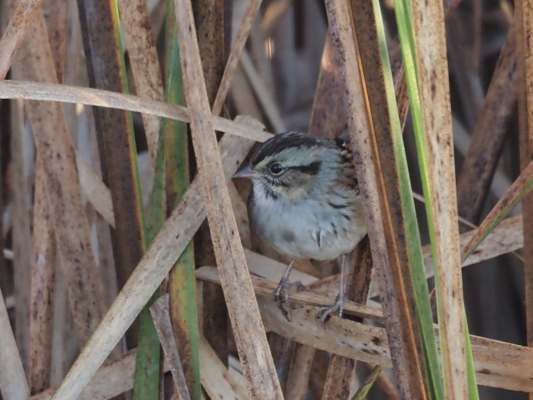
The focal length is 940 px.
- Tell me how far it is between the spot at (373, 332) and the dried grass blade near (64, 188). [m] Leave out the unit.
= 0.110
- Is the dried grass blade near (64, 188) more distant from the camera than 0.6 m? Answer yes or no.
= no
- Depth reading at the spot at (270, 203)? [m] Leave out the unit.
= 0.350
